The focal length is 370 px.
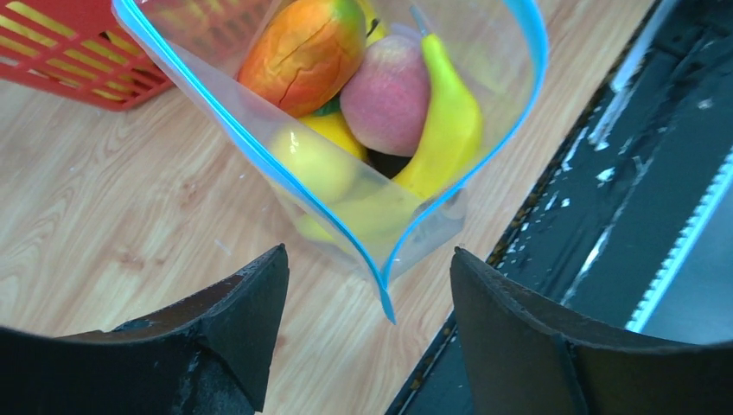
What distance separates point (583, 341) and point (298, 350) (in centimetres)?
31.6

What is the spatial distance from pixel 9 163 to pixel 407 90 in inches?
17.17

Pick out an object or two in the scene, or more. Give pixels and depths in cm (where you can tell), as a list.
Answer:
- mango-like fruit (302,52): 20.5 cm
- banana (449,120)
- yellow round fruit (315,161)

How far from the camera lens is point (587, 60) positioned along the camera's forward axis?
0.349 m

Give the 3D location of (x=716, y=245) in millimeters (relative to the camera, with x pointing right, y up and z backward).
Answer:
(296, -29, -319)

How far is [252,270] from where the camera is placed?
0.115 meters

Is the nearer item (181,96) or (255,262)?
(255,262)

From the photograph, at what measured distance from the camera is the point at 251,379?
0.102 meters

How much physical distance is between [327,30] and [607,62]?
0.288m

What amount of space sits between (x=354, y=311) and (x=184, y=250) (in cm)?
17.7

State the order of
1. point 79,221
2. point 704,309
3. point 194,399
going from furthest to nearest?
1. point 79,221
2. point 704,309
3. point 194,399

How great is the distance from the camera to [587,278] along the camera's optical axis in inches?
12.79

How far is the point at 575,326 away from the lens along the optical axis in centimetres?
7.8

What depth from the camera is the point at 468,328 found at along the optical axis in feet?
0.394

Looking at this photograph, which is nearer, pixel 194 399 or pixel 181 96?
pixel 194 399

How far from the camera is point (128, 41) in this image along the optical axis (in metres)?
0.288

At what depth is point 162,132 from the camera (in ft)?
1.236

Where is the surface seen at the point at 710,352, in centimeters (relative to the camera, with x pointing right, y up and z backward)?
(3.7, -1.5, -4.0)
